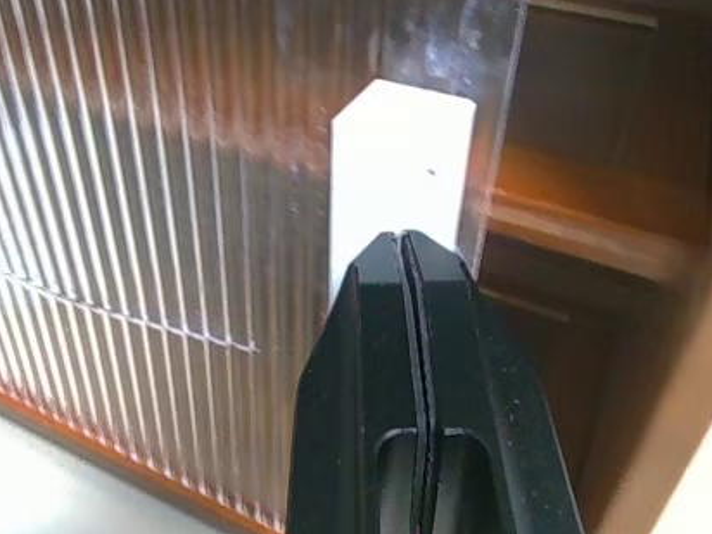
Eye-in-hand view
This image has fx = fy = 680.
[request] Which is at a greater distance from the camera, the point at (467, 241) or the point at (158, 517)?
[reply] the point at (158, 517)
[request] Looking from the camera, how much further away is the point at (6, 317) than the point at (372, 465)? I need it in m.
[reply] 0.18 metres
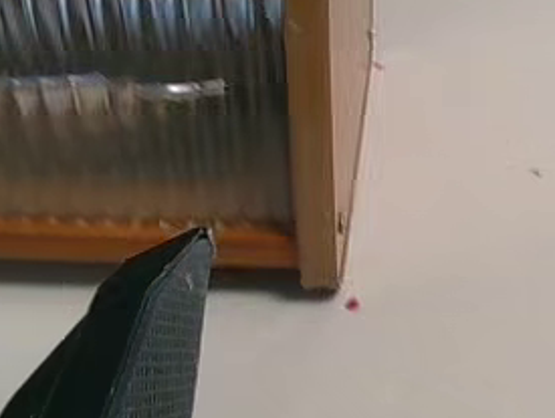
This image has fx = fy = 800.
[request] Looking from the camera, how much further away is the point at (549, 174) than the point at (457, 390)? I need it in m.
[reply] 0.07 metres
